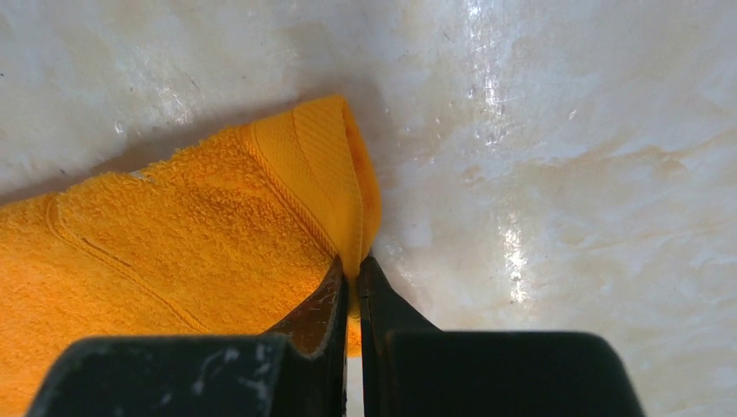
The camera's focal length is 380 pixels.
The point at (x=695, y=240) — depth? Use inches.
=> about 5.6 in
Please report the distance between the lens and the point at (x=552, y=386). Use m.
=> about 0.031 m
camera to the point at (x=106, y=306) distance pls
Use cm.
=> about 15.6 cm
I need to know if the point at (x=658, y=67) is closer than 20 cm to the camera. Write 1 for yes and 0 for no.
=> 1
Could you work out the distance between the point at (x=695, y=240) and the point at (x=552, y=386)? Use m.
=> about 0.155 m
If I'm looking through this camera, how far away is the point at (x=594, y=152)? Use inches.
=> about 4.7 in
